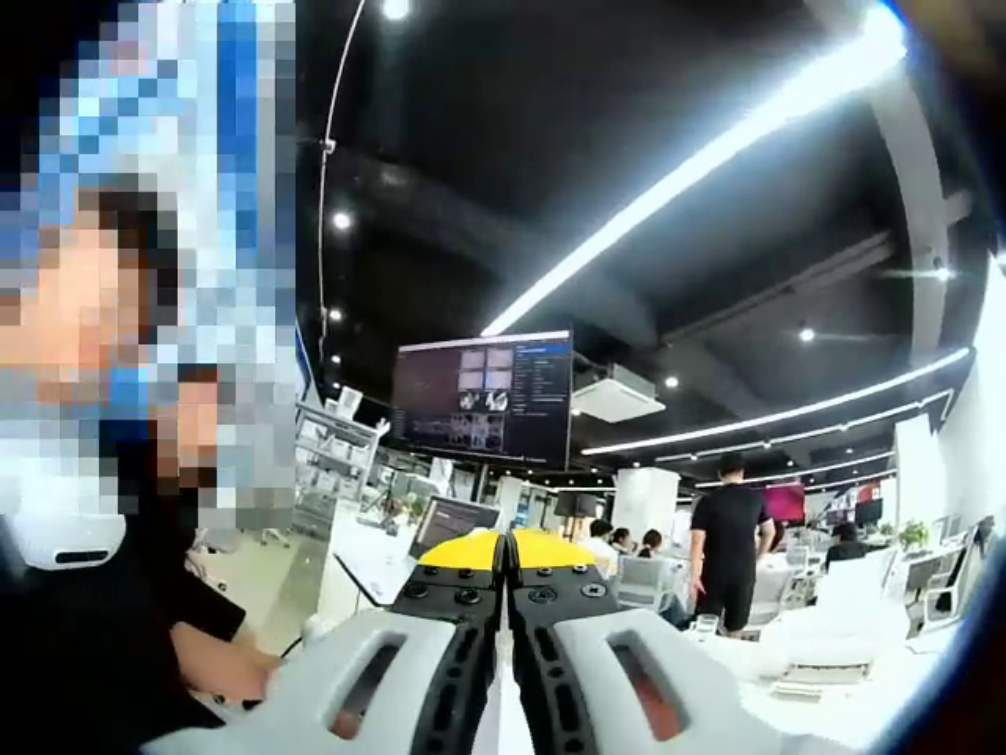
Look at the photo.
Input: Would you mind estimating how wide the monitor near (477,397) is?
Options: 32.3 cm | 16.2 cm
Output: 32.3 cm
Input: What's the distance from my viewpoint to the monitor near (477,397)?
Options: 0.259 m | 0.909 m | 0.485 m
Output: 0.909 m
